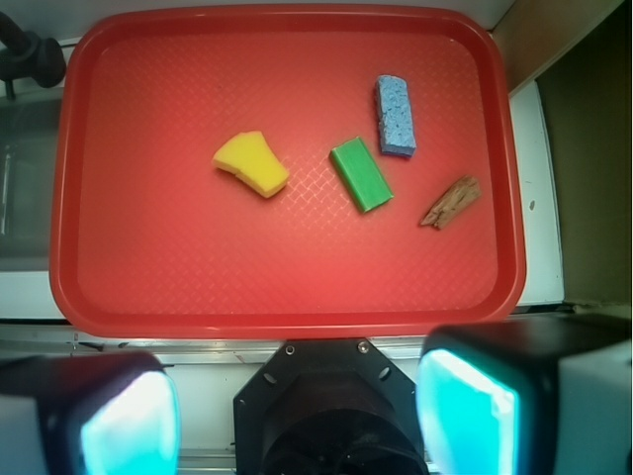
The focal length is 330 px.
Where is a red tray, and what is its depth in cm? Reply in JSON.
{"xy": [148, 267], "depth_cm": 28.1}
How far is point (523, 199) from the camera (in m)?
0.299
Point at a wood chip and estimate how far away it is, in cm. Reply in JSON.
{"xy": [452, 203], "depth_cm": 28.2}
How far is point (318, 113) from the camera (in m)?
0.300
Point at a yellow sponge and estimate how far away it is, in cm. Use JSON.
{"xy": [250, 163], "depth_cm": 27.0}
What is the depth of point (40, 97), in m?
0.292
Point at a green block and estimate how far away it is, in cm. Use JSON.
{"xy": [361, 173], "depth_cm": 28.2}
